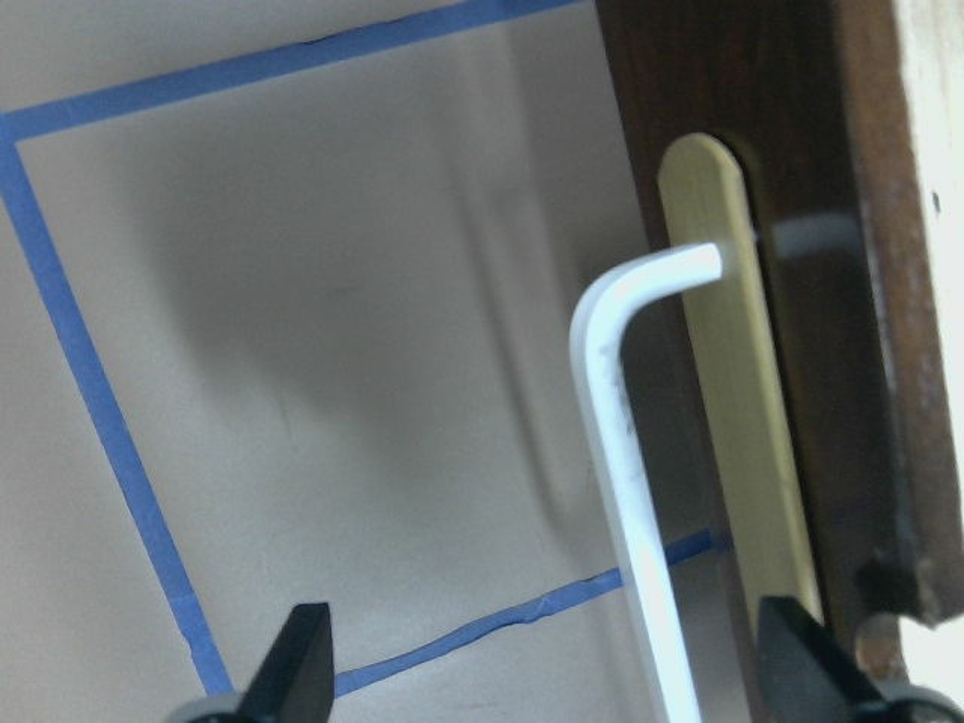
Q1. Please report the left/right offset of the white bent bar from the gripper. Use cm. Roughly is fine. Digits only. Positive means left.
A1. -2

